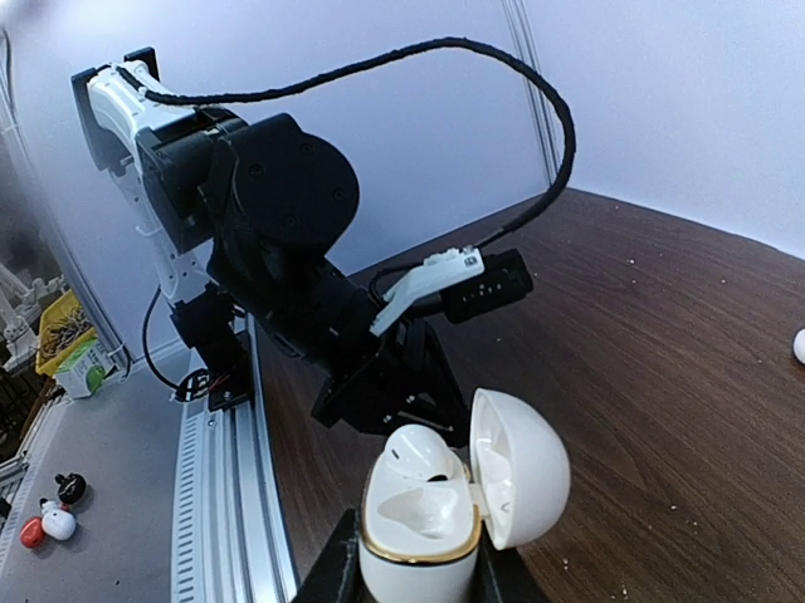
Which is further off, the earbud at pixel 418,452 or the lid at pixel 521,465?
The earbud
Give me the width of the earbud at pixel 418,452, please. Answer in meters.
About 0.016 m
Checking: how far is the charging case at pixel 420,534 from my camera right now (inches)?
About 2.7 in
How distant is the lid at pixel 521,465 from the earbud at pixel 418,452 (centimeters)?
About 3.1 cm
